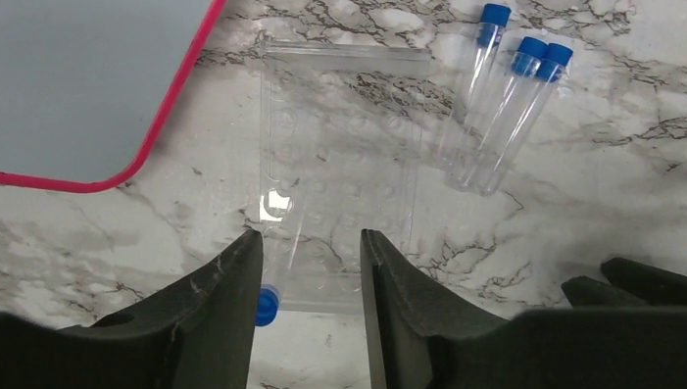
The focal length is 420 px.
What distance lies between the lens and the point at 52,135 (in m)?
0.178

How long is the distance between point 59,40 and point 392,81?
14.8 cm

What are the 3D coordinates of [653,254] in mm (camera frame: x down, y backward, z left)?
(35, -249, -180)

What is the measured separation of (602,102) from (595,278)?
0.340ft

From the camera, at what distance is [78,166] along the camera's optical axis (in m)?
0.194

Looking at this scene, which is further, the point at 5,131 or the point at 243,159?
the point at 243,159

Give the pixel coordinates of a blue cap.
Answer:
(267, 304)

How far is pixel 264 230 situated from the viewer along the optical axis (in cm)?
24.4

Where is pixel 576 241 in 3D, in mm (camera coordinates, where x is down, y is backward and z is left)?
(27, -247, -134)

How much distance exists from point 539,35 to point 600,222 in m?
0.111

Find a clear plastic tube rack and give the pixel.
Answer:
(336, 180)

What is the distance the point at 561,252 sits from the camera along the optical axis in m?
0.248

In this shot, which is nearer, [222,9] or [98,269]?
[222,9]

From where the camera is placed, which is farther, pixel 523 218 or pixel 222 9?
pixel 523 218

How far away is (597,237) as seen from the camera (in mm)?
246

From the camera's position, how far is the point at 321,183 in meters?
0.236

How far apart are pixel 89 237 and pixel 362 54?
0.189 m

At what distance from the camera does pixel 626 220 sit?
243mm

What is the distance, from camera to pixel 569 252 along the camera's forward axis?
0.815ft
